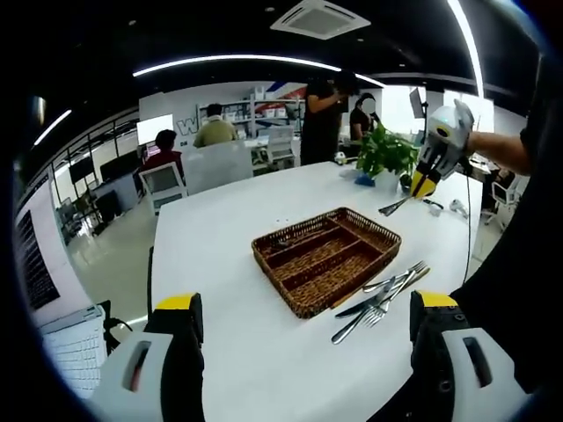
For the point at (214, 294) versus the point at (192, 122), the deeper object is the point at (192, 122).
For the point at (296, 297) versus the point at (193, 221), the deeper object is the point at (193, 221).
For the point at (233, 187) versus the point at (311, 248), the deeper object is the point at (233, 187).
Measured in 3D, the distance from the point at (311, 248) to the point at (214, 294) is 29 cm.
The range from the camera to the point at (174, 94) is 351 cm.
